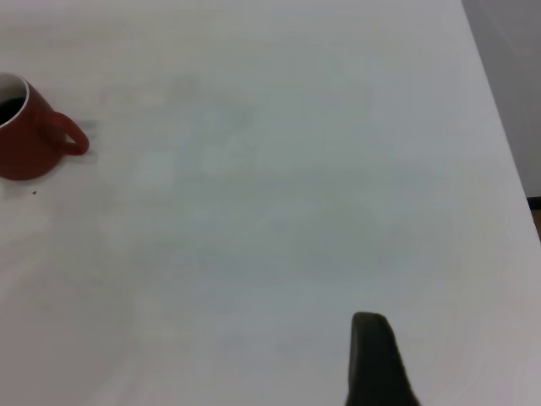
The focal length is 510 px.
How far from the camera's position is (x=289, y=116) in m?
0.601

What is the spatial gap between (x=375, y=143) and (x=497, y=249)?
0.168 m

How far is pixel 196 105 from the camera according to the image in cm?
61.6

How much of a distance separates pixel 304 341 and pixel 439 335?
0.121 m

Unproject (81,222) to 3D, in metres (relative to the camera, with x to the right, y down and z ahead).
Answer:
(-0.194, 0.016, 0.545)

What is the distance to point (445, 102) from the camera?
1.965 feet

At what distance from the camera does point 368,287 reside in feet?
1.622

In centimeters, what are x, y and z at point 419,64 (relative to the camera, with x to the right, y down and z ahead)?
(18.7, -17.3, 62.9)

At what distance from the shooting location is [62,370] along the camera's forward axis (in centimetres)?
47.1

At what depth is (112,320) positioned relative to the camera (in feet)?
1.613

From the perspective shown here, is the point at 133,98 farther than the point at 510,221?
Yes

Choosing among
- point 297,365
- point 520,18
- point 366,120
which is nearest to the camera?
point 297,365

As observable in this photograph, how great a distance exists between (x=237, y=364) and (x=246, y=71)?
355 mm

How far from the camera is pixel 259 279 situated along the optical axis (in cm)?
50.4

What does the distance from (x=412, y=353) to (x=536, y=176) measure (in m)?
0.756

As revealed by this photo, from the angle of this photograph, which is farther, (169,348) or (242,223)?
(242,223)

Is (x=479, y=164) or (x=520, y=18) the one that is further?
(x=520, y=18)

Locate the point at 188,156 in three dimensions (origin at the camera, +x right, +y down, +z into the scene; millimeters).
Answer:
(-87, -57, 580)

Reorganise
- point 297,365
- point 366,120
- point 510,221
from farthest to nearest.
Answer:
point 366,120 > point 510,221 > point 297,365

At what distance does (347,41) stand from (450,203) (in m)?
0.254

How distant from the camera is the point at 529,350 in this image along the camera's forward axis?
459 millimetres

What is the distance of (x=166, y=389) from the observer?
0.458 m

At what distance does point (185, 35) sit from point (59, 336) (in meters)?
0.404
